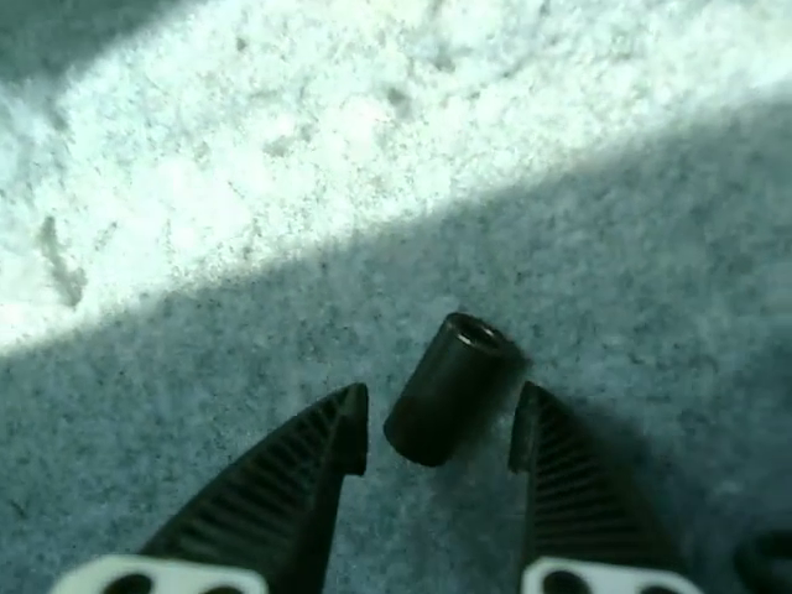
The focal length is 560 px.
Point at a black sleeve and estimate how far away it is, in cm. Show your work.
Pixel: (449, 386)
Edges: (415, 462), (495, 329)
Size in pixels = √((495 - 415)² + (462 - 329)²) = 155 px
Real size ≈ 3.7 cm
Depth = focal length × real size / size in pixels = 560 × 3.7 / 155 = 13.4 cm
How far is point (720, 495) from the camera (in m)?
0.126
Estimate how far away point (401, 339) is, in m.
0.143
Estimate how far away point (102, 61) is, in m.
0.153
